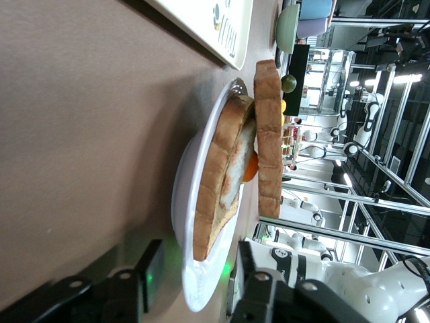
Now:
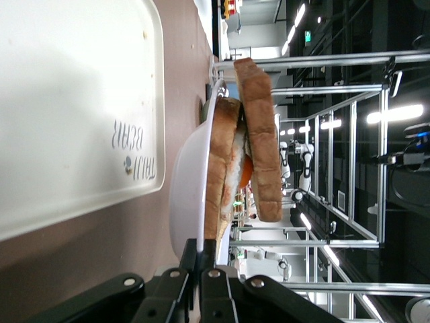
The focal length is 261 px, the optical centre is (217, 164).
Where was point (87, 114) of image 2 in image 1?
out of view
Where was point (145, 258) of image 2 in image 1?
hidden
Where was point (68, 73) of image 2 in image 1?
out of view
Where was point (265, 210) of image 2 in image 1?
moved
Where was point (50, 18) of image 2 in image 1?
out of view
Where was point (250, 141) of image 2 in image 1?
moved
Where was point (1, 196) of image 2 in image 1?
out of view
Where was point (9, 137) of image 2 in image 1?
out of view
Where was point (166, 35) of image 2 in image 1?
out of view
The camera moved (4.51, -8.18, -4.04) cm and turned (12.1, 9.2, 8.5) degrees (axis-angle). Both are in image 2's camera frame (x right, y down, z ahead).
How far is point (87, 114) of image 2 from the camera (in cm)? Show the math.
In image 1: out of view, so can't triangulate
Depth ≈ 22.2 cm
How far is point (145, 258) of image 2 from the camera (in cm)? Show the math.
In image 1: hidden, so can't triangulate
Depth ≈ 34.8 cm
